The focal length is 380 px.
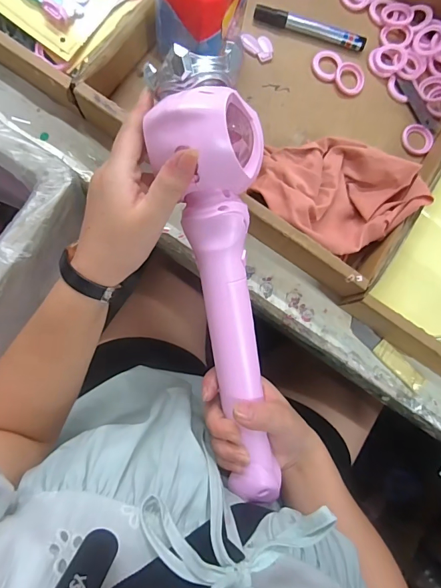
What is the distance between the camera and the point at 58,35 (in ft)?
1.257

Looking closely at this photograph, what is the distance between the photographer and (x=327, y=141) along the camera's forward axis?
42.0cm

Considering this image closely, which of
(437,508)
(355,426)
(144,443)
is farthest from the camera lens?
(437,508)

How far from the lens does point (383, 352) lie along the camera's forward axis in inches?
16.46

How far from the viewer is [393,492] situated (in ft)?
2.747

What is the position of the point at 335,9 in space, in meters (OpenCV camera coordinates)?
(0.141, -0.350, 0.471)

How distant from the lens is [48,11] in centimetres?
37.5

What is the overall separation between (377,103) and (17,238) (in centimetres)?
42.9

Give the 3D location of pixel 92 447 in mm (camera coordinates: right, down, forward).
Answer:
(-95, 114, 284)

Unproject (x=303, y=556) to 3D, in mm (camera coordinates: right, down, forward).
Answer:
(56, 178, 260)

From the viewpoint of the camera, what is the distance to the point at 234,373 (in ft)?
1.046

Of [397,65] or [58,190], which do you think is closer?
[58,190]

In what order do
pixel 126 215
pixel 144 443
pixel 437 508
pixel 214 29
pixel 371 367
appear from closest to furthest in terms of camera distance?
pixel 126 215
pixel 144 443
pixel 214 29
pixel 371 367
pixel 437 508

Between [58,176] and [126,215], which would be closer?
[126,215]

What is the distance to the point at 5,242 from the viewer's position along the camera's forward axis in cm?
36.7

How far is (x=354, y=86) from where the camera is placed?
453 mm

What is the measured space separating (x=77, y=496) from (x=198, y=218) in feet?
0.670

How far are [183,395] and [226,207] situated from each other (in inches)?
7.72

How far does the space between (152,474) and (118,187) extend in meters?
0.205

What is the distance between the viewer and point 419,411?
16.48 inches

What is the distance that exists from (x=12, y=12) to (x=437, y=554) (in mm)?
1175

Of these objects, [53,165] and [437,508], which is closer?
[53,165]

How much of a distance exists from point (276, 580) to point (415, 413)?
0.849 ft
